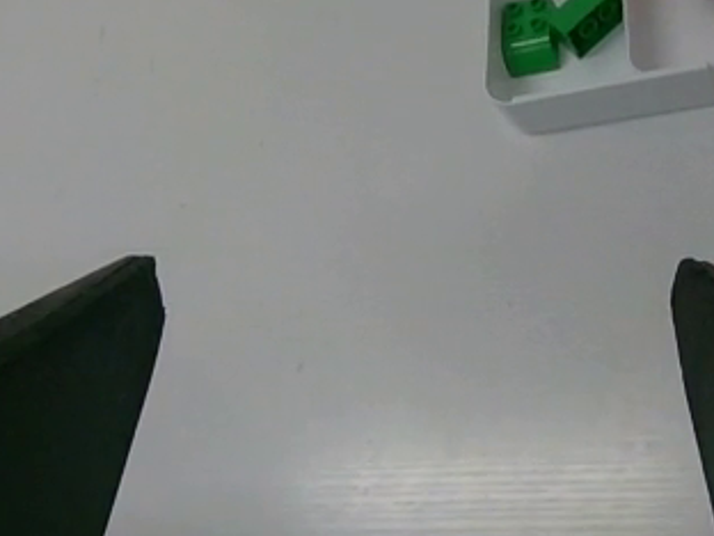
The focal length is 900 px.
Question: Estimate depth: the spot at pixel (x=58, y=159). (Unit: centimeters) Number only.
Answer: 78.9

Question: Am I right that the spot at pixel (x=12, y=484) is closer to the camera than the spot at pixel (x=479, y=172), or not? Write 1 for yes and 0 for no.
Answer: 1

Question: How much extra distance from the camera does the spot at pixel (x=220, y=51) have compared with the spot at pixel (x=431, y=271), in centimeters? Number only.
Answer: 16.5

